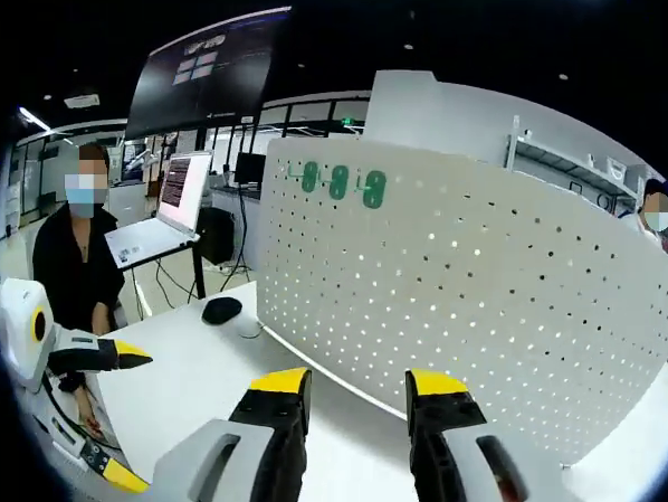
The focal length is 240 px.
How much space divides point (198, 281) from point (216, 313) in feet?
1.331

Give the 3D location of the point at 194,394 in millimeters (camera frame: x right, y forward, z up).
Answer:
(-225, 273, -219)

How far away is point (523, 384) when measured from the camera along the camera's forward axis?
178 millimetres

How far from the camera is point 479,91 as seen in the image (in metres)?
1.887

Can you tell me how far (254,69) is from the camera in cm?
40.2

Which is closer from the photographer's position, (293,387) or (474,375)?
(293,387)

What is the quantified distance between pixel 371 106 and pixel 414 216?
3.022 metres

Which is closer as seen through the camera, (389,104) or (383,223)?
(383,223)

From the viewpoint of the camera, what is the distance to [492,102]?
1842 millimetres

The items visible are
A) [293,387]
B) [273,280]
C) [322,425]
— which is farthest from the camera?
[273,280]

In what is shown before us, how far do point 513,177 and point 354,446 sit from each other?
0.378 metres

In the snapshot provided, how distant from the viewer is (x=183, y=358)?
333 mm

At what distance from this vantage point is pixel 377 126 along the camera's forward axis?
2.636 m

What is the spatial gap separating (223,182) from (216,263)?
4.397ft

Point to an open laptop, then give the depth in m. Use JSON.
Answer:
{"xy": [168, 215], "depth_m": 0.659}

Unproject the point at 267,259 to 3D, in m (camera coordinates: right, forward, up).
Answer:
(-0.119, 0.412, -0.015)

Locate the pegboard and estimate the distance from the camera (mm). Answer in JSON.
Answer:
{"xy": [475, 310], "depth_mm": 213}

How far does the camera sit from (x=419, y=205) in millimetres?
235

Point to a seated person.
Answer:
(73, 265)

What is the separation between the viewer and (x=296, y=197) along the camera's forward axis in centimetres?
34.1
